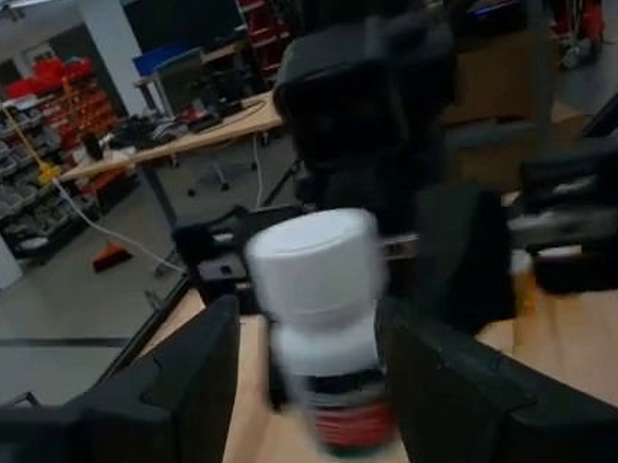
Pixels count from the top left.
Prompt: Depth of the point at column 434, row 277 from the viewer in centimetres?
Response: Roughly 15 cm

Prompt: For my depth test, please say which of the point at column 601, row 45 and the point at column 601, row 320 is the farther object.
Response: The point at column 601, row 45

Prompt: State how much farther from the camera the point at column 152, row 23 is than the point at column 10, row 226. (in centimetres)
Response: Roughly 90 cm

